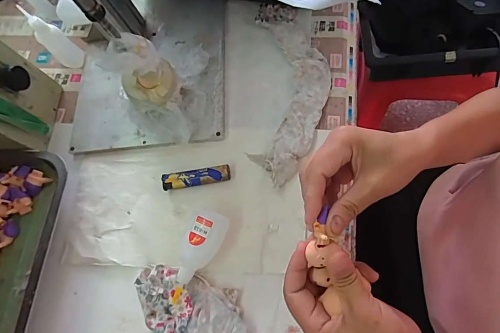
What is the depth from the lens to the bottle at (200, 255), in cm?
37.3
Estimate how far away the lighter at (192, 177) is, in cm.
41.2
